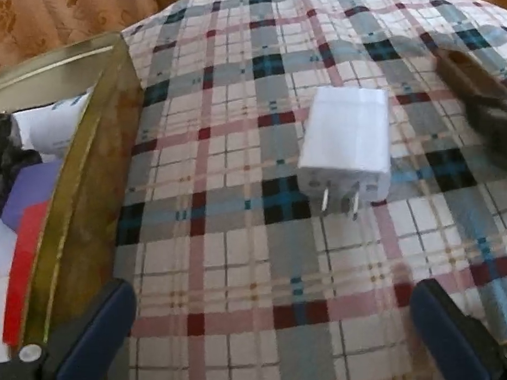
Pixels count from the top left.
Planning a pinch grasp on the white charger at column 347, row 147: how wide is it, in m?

0.038 m

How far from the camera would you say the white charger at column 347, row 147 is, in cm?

13.6 cm

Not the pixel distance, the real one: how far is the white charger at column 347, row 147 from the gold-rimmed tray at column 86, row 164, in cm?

11.4 cm

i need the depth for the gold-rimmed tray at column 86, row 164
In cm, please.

13.1 cm

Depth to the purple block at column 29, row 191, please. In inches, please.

5.6 in

